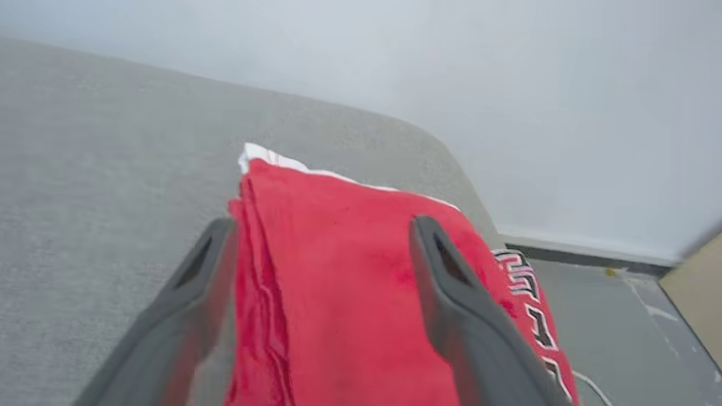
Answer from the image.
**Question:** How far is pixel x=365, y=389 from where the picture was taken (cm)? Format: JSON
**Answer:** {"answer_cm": 15.5}

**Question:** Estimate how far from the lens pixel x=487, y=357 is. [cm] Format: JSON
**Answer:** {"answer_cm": 7.2}

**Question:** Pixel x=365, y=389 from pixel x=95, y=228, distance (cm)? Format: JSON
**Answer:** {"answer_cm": 17.0}

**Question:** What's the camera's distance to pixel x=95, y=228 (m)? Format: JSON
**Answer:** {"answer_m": 0.224}

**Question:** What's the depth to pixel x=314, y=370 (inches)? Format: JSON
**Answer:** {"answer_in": 5.8}

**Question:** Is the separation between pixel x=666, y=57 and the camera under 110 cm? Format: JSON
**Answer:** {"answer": true}

